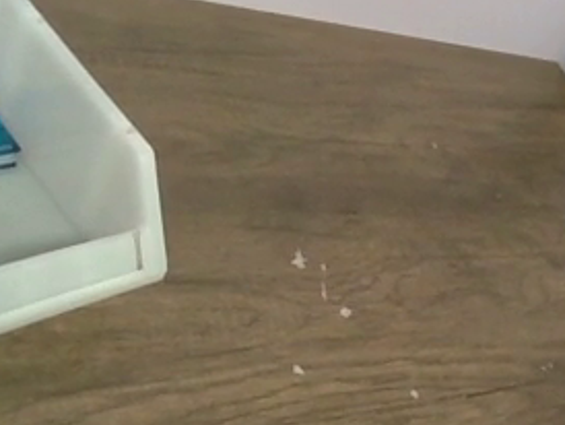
Work out how far the spot at (64, 184) is from the spot at (526, 13).
Options: 38.0 centimeters | 24.1 centimeters | 94.8 centimeters | 60.0 centimeters
Answer: 60.0 centimeters
Work out how far the spot at (126, 345) is from the spot at (118, 407).
Options: 6.0 centimeters | 1.4 centimeters | 2.3 centimeters | 3.7 centimeters
Answer: 3.7 centimeters
Work out how far the spot at (73, 38) is from the spot at (394, 397).
Options: 33.7 centimeters | 57.0 centimeters | 19.9 centimeters | 11.7 centimeters
Answer: 33.7 centimeters
Would you say the spot at (118, 407) is behind the spot at (353, 217), depth-wise, from the camera's view?
Options: Yes | No
Answer: No
As seen in the photo, which lies farther from the camera: the spot at (394, 397) or the spot at (526, 13)?
Options: the spot at (394, 397) | the spot at (526, 13)
Answer: the spot at (526, 13)
From the camera's point of view, which is nearer: the spot at (64, 184) or the spot at (73, 38)?
Options: the spot at (73, 38) | the spot at (64, 184)
Answer: the spot at (64, 184)
Would you say the spot at (126, 345) sits under 100 centimeters away from the camera?
Options: No | Yes
Answer: Yes
